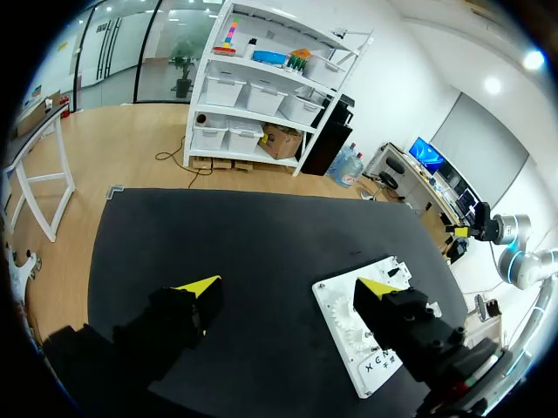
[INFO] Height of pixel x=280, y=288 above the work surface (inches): 0.0
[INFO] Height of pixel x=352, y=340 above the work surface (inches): 0.8
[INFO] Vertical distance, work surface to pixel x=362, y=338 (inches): 1.5
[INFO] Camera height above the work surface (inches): 10.3
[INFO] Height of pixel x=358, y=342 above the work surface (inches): 1.1
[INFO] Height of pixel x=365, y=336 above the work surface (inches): 1.6
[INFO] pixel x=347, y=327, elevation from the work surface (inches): 0.8
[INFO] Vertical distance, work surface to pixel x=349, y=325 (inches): 0.9
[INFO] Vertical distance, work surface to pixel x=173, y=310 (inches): 7.0
